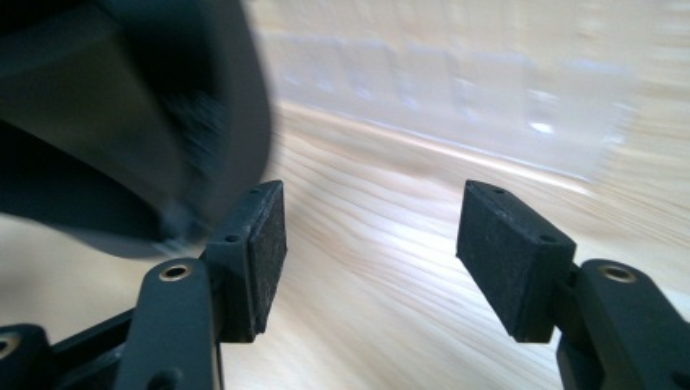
### Taking depth into account, what's the distance between point (x=23, y=281) and point (x=306, y=173)? Tell me briefly.
About 23.9 cm.

### Point (x=653, y=69) is how far from the camera? Tell me briefly.
21.6 cm or so.

### does the camera sit more than 10 cm from point (x=362, y=238)
Yes.

### Would you say point (x=306, y=173) lies more than 20 cm from where the camera is?
Yes.

### I want to know how far point (x=23, y=281) is from the camera. Answer in a sentence.
Its depth is about 27.4 cm.

### Do you think point (x=43, y=293) or point (x=441, y=169) is closer to the camera? Tell me briefly.
point (x=441, y=169)

